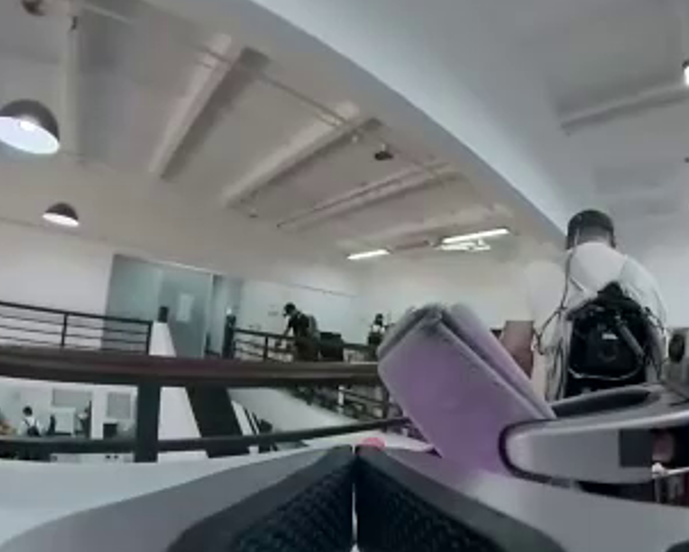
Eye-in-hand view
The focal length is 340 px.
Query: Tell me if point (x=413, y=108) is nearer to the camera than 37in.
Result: No
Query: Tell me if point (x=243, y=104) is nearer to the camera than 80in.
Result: No
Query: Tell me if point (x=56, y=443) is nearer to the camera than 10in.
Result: No
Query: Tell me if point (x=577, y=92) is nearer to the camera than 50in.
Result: No
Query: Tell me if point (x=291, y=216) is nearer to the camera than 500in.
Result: Yes
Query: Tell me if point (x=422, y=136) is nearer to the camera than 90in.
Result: Yes
